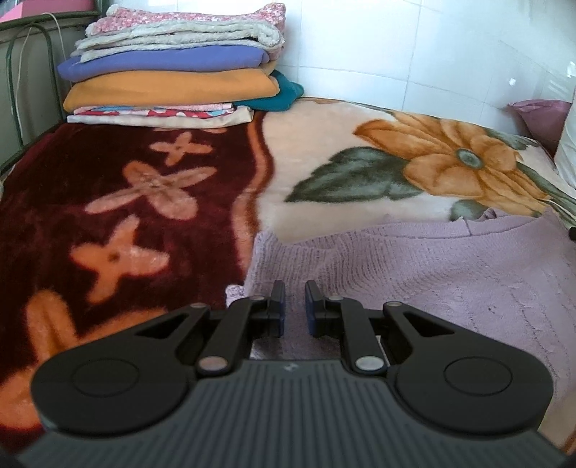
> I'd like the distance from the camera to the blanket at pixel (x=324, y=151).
43.8 centimetres
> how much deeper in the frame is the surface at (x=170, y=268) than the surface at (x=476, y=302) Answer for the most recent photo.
4.8 centimetres
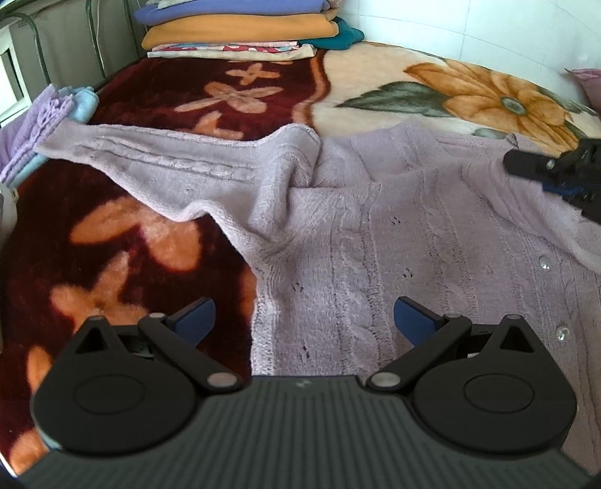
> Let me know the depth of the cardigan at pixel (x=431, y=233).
20.5 centimetres
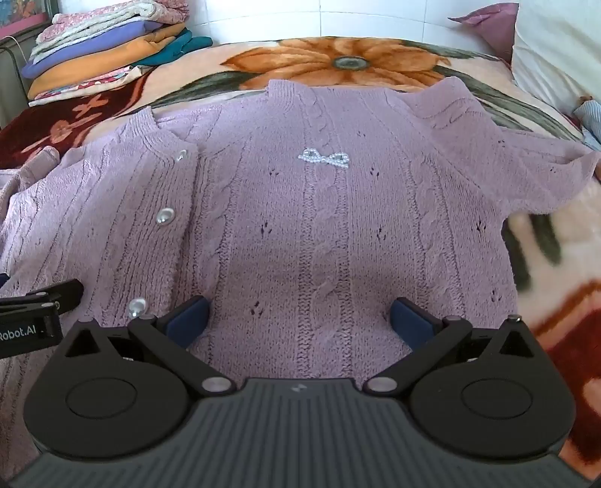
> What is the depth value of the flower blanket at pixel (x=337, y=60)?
49.3 centimetres
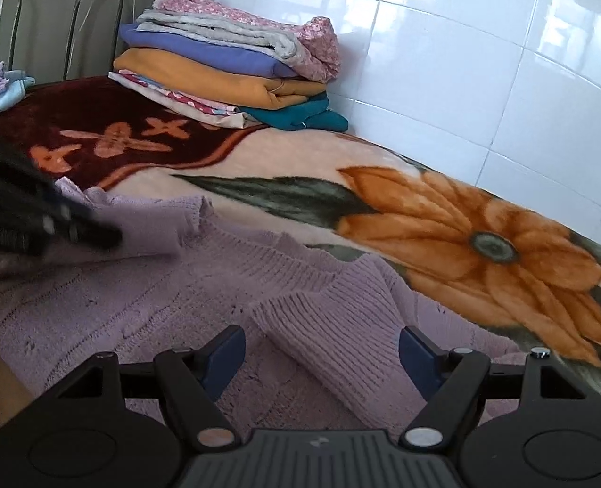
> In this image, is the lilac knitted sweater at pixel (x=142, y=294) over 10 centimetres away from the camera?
yes
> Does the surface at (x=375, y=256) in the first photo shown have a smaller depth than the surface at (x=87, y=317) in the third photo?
no
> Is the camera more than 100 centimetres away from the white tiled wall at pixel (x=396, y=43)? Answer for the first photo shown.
no
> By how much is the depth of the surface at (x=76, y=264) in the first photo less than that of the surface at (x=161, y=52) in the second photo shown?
29.7 centimetres
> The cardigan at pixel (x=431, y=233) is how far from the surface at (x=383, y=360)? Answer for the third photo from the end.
10.9 centimetres
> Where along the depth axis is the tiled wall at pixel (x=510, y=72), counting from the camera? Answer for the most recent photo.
59.5 centimetres
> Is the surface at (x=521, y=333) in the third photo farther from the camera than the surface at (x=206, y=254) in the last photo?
no
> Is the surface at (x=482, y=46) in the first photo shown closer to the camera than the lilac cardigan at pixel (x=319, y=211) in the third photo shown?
no
